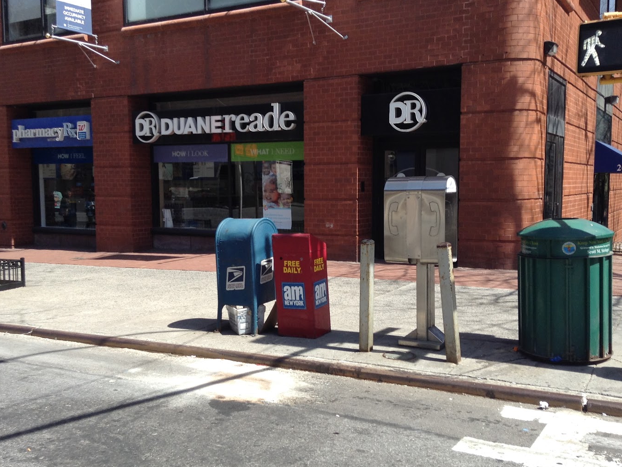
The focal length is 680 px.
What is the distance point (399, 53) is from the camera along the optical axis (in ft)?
42.3

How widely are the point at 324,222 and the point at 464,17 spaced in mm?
4709

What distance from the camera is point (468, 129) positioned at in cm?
1238

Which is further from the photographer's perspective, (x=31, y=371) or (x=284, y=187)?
(x=284, y=187)

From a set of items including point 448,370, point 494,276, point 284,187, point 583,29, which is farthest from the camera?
point 284,187

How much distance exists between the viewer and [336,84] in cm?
1357

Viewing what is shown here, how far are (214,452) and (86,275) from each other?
928 cm

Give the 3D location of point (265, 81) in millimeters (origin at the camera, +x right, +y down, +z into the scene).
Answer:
(-967, -3238, 14414)

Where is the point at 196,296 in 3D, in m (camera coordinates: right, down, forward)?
(-1.83, 1.00, 10.71)

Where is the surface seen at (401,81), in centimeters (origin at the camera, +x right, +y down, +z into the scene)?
(182, -305, 1365)

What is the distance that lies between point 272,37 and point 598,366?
32.7 ft

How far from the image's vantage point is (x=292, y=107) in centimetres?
1427

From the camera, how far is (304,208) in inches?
563

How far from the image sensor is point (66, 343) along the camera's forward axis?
8.33 m

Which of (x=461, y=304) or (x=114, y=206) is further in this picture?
(x=114, y=206)

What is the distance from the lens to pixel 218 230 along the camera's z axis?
8.04 meters

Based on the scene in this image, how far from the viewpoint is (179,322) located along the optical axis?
8.91 m

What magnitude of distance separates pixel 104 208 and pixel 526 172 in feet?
33.3

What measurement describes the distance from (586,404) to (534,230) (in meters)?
1.71

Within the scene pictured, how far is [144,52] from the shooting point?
51.8 ft

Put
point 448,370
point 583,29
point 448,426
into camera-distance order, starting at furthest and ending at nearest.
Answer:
point 583,29
point 448,370
point 448,426

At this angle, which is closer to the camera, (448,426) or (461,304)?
(448,426)

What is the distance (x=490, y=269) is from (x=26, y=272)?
30.9 feet
